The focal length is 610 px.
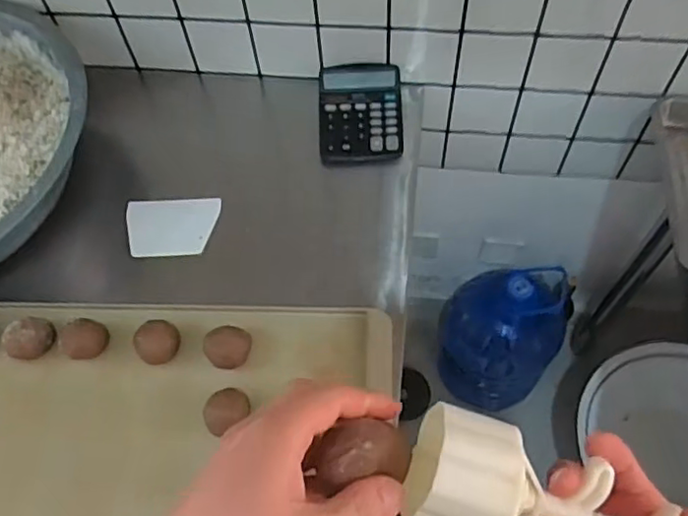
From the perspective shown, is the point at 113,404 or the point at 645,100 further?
the point at 645,100

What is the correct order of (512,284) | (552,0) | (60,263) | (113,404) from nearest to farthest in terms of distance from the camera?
(113,404) → (552,0) → (60,263) → (512,284)

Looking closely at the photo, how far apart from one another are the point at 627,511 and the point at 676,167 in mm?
551

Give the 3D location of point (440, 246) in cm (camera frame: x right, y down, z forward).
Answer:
(20.3, -2.4, 128.0)

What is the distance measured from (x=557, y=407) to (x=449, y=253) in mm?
464

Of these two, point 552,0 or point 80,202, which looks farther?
point 80,202

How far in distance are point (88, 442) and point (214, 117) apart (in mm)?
521

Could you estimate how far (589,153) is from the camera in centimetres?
98.1

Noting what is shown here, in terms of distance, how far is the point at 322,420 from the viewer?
1.045 feet

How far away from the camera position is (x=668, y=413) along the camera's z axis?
3.603ft

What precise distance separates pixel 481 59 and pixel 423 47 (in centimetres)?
8.4

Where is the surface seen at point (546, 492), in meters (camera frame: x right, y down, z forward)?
(0.113, 0.131, 0.339)

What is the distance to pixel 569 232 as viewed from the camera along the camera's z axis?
46.86 inches

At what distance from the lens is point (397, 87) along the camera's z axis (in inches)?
33.74

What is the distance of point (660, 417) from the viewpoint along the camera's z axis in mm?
1109

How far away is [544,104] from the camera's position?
91.0 cm

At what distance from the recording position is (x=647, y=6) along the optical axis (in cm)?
74.1

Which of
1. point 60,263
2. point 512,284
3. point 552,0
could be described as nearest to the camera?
point 552,0

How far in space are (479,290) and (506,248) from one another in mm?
161

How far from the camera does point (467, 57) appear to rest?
85.5 centimetres

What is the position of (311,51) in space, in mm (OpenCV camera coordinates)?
(-47, -296, 872)

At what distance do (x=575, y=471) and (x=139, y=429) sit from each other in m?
0.49

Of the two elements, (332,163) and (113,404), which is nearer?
(113,404)
